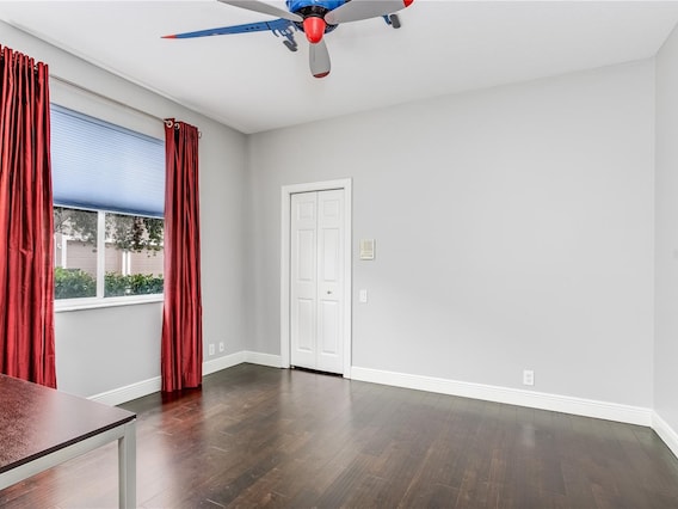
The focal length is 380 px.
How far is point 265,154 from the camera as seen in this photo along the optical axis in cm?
496

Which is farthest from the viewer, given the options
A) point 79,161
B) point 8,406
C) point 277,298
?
point 277,298

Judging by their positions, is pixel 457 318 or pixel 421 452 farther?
pixel 457 318

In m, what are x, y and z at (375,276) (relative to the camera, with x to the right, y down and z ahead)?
(0.40, 0.24, 4.22)

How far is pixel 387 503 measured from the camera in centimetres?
208

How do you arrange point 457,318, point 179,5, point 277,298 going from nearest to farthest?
point 179,5, point 457,318, point 277,298

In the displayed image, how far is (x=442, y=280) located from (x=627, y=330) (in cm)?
155

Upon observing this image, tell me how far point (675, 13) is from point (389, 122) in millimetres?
2327

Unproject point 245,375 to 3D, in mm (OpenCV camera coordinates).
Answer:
(-1082, 1397, 4389)

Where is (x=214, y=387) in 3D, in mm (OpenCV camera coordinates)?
(-1300, 1386, 3958)

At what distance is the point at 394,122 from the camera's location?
13.6ft

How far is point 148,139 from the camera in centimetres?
376

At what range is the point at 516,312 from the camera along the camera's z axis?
11.7 ft

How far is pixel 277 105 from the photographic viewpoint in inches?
162

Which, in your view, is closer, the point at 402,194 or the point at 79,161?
the point at 79,161

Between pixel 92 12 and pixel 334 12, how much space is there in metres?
1.83

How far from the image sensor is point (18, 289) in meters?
2.65

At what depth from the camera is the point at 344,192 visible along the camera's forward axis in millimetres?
4435

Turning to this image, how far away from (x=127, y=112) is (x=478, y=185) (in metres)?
3.41

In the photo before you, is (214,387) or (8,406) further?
(214,387)

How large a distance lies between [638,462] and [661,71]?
2876mm

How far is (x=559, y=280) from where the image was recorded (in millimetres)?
3412

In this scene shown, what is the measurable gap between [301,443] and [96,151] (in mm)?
2960
